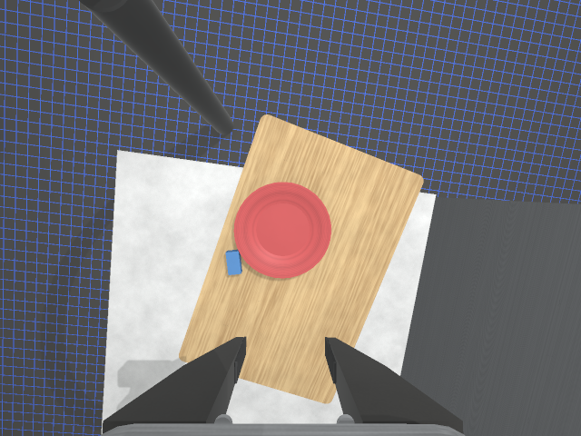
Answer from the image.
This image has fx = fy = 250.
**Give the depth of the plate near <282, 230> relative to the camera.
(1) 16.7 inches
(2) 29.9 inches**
1

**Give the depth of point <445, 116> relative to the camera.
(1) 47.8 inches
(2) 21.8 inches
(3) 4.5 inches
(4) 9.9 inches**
1

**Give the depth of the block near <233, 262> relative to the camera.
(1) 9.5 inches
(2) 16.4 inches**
2

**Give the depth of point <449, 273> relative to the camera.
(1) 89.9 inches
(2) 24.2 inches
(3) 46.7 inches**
2

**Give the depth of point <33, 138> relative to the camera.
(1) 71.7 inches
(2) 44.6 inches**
2

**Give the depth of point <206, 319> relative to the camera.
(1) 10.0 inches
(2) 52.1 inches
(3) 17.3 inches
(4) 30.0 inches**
3

